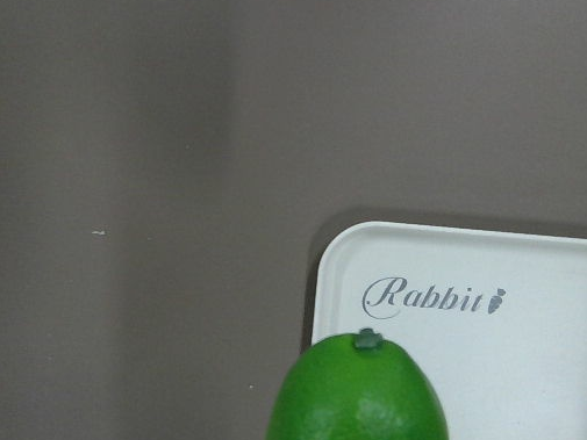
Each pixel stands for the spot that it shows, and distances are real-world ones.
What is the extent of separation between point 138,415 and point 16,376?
81 millimetres

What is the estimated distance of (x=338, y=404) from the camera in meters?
0.153

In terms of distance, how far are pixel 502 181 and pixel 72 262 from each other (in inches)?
10.66

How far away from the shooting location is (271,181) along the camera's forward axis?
33.3 cm

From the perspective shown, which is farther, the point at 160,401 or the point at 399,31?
the point at 160,401

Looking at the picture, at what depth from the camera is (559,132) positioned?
1.053 feet

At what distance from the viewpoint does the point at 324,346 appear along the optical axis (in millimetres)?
175

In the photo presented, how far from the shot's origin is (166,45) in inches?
12.80

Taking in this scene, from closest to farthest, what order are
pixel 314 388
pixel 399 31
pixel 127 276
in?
pixel 314 388
pixel 399 31
pixel 127 276

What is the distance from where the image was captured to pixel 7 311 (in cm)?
35.0

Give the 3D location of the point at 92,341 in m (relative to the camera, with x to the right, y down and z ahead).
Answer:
(-0.126, 0.077, 0.349)

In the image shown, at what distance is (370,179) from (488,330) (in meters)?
0.120

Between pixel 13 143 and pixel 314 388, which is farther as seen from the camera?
pixel 13 143

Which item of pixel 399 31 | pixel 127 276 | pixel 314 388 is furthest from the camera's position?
pixel 127 276

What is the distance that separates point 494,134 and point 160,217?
21.1 cm

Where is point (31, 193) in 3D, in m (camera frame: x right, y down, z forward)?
(-0.161, -0.017, 0.340)

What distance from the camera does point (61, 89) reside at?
0.331 m

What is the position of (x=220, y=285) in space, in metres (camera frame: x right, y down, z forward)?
(-0.046, 0.041, 0.342)

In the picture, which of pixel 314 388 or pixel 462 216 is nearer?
pixel 314 388

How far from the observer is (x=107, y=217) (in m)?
0.340

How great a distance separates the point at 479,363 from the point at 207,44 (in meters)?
0.258

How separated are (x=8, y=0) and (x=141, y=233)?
16.1cm

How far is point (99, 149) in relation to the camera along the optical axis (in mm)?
335
